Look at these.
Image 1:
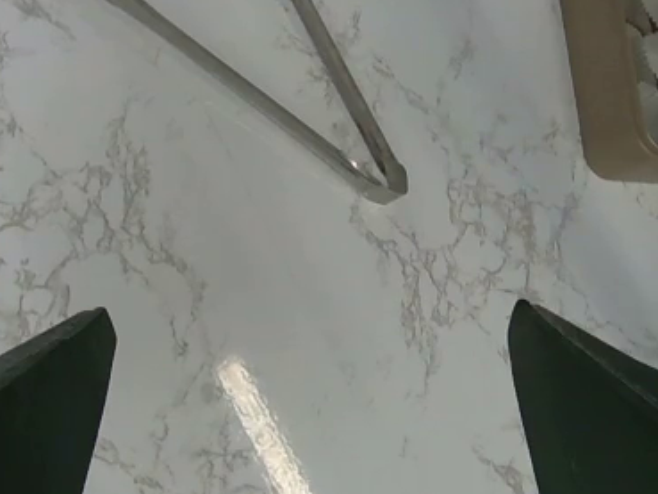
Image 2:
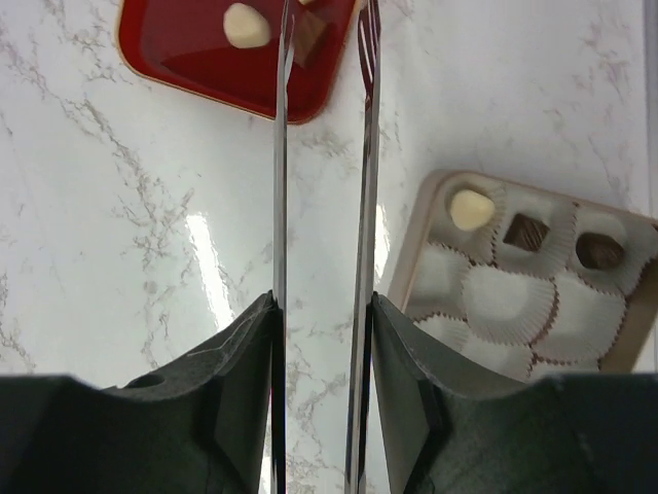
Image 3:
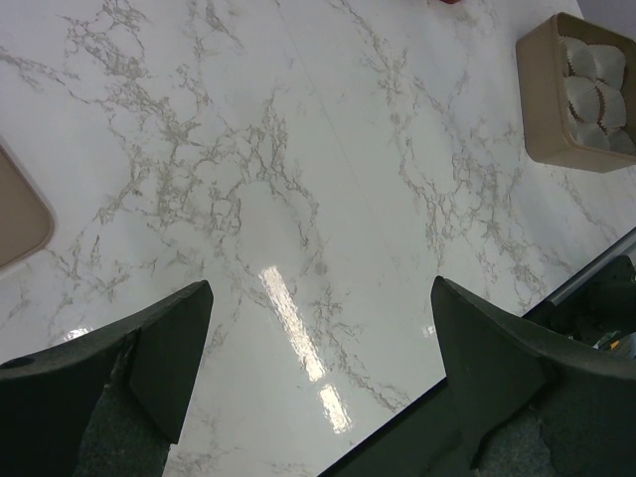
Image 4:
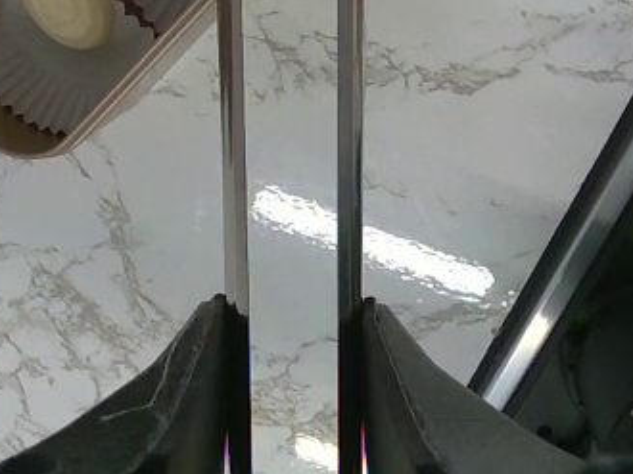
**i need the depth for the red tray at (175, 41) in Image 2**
Approximately 314 mm.

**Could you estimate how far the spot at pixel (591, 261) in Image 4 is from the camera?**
Approximately 283 mm.

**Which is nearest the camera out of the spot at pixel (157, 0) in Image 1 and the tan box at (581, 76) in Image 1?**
The spot at pixel (157, 0) in Image 1.

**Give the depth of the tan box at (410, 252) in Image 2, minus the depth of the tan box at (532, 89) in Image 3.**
-202 mm.

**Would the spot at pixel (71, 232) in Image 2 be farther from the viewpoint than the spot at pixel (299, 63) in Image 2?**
Yes.

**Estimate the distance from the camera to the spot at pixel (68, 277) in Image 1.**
Approximately 390 mm.

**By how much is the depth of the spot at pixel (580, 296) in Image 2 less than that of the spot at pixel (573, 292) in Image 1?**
200 mm.

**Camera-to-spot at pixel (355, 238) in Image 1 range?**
Approximately 462 mm.

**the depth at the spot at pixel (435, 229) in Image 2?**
Approximately 320 mm.

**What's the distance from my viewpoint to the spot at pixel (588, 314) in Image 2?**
Approximately 319 mm.

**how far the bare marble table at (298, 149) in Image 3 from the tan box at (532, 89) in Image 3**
Approximately 346 mm.

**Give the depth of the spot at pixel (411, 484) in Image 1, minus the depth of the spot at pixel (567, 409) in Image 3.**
373 mm.

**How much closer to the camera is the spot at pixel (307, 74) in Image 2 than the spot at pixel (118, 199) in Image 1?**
94 mm.

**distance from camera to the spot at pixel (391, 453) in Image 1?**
Approximately 438 mm.

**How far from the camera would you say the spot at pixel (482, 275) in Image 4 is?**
Approximately 293 mm.

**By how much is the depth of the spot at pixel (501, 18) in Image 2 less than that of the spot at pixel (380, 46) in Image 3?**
139 mm.

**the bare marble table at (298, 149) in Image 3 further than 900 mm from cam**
No.

